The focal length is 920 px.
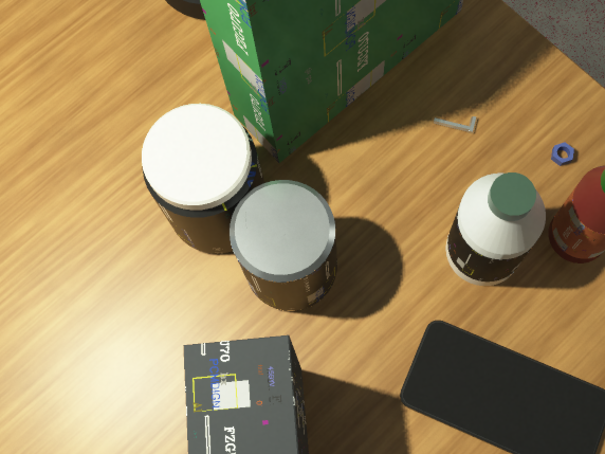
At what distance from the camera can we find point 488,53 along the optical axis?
0.786m

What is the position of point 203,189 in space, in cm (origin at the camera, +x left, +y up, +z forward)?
(6.8, 2.5, 63.0)

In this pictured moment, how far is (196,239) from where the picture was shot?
0.707 m

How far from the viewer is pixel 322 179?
0.761 meters

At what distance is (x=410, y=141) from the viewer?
767 mm

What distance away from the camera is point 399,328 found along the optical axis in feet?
2.372

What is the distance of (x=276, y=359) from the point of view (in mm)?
562

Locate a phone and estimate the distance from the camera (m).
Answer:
[507,399], 0.696 m

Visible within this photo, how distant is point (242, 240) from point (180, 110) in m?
0.103

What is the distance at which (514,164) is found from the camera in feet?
2.482

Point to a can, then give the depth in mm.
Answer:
(286,243), 633 mm

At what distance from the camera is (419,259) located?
2.420 feet

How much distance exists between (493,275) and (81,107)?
1.230 ft

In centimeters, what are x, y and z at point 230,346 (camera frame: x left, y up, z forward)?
(4.4, -7.3, 56.6)

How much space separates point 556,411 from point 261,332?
0.762 ft

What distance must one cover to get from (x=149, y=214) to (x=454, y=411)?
0.290m

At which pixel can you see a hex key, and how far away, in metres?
[457, 125], 0.764 metres
